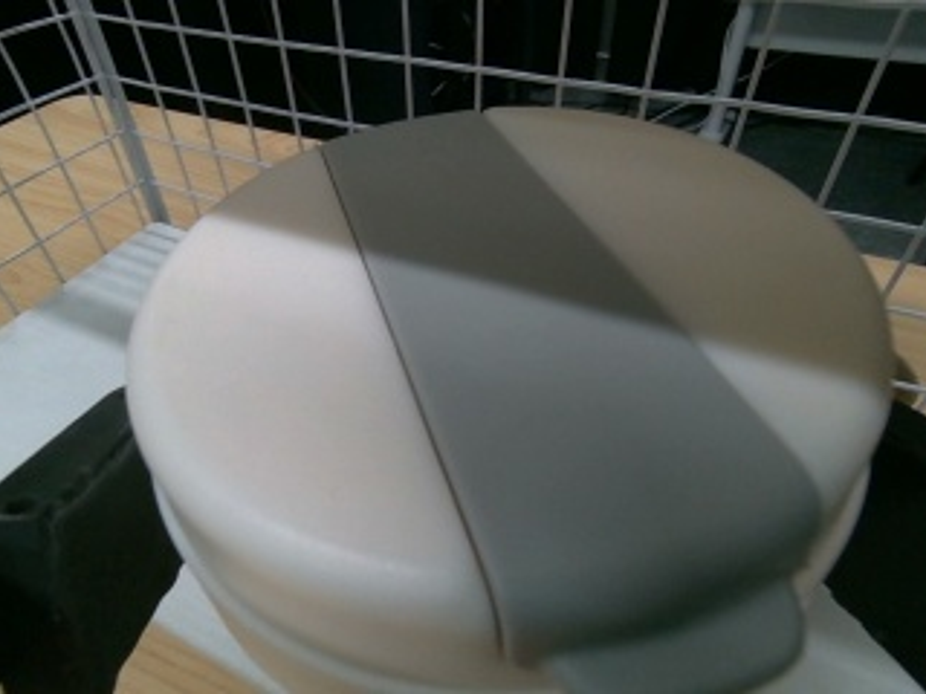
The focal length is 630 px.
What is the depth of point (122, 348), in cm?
25.1
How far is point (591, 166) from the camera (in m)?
0.081
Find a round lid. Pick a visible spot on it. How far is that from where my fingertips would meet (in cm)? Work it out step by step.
Where the fingertips would meet: pixel (474, 383), depth ≈ 11.2 cm
Round lid: pixel (513, 357), depth ≈ 6.0 cm
Forward = object depth - fingertip depth = 6.0 - 11.2 = -5.2 cm
Right of the fingertips ≈ 0.0 cm
Down from the fingertips ≈ -0.6 cm
Total distance = √(forward² + right² + down²) = √((-5.2)² + 0.0² + (-0.6)²) = 5.2 cm
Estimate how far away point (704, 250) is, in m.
0.069
